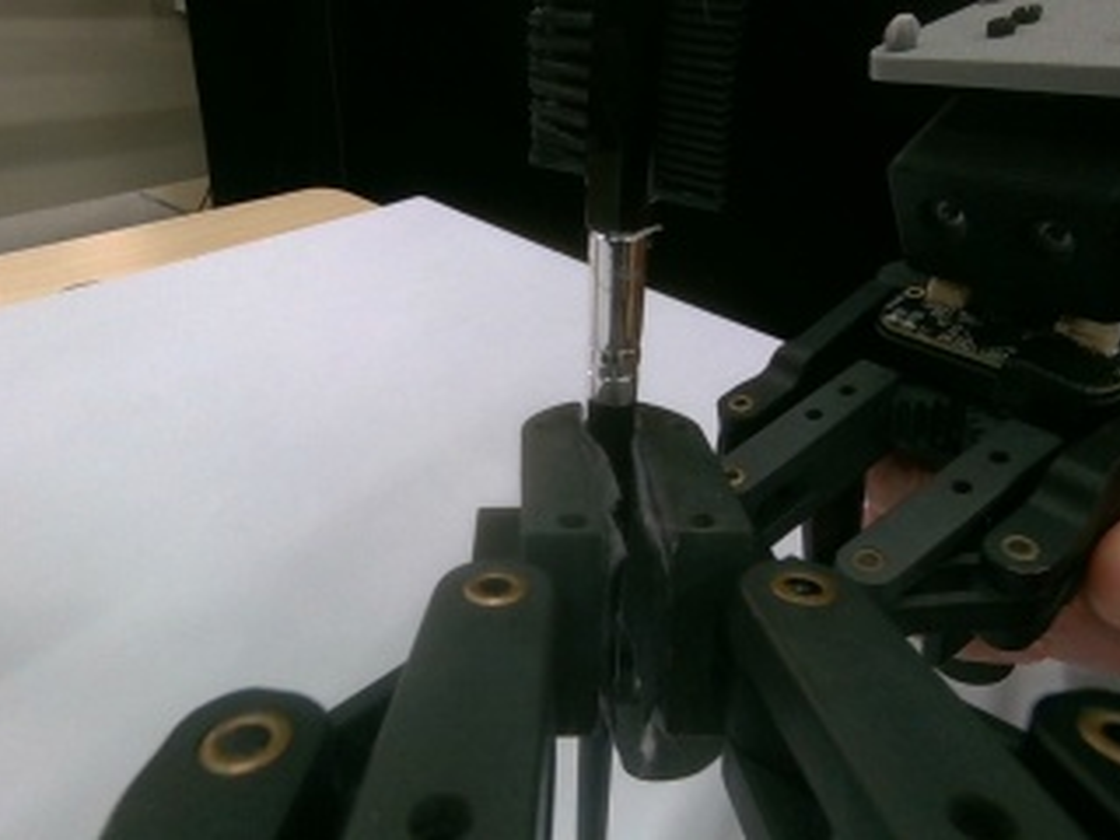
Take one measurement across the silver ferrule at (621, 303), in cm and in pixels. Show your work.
Physical size ≈ 2.0 cm
Edges: (621, 236), (621, 404)
Size in pixels = 404 - 236 = 168 px
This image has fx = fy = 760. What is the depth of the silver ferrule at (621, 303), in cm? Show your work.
Depth = focal length * physical size / size in pixels = 760 * 2.0 / 168 = 9.0 cm
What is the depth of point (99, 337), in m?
0.357
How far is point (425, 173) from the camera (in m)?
1.287
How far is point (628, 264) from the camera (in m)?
0.084
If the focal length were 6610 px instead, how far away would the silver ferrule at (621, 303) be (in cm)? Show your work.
Depth = focal length * physical size / size in pixels = 6610 * 2.0 / 168 = 78.7 cm
